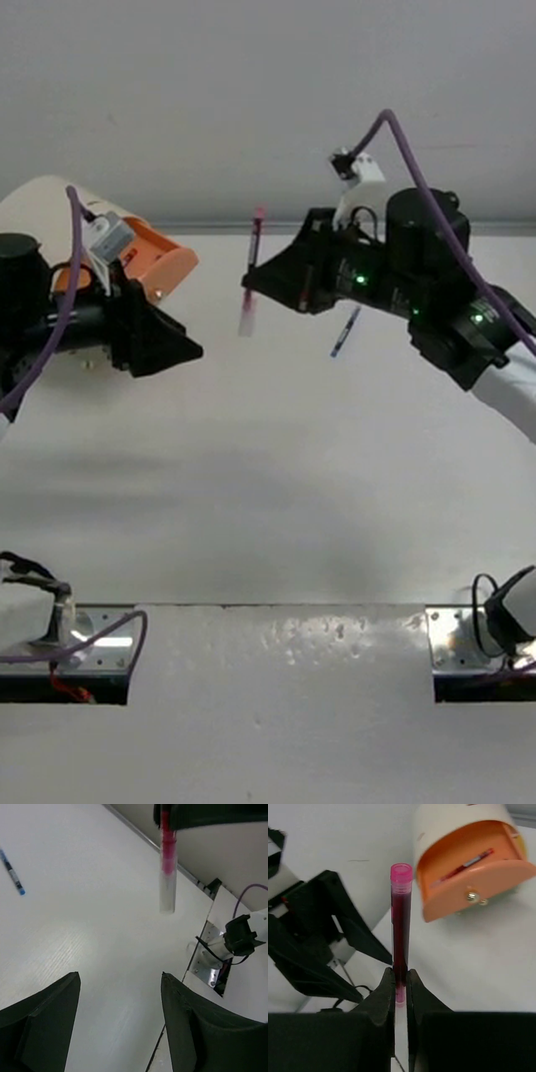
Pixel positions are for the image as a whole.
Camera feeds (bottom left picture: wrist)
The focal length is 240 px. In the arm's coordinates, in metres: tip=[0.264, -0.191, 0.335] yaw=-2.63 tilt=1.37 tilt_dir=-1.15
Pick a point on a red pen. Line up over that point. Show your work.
Red pen: pixel (167, 870)
Where the gripper would land: (51, 1038)
Gap right in the image ~ 0.016 m
Gap up in the image ~ 0.059 m
Image right, in the arm's axes = (cos(yaw), sin(yaw)) = (cos(-2.63), sin(-2.63)) = (-0.872, -0.490)
Image up, in the arm's axes = (-sin(yaw), cos(yaw)) = (0.490, -0.872)
Move = gap right * image right + gap up * image up = 0.016 * (-0.872, -0.490) + 0.059 * (0.490, -0.872) = (0.015, -0.059) m
Target = tip + move = (0.264, -0.191) + (0.015, -0.059) = (0.279, -0.250) m
Distance to move = sqrt(0.015**2 + (-0.059)**2) = 0.061 m
Lined up already (within 0.02 m)? 0.061 >= 0.02, so no
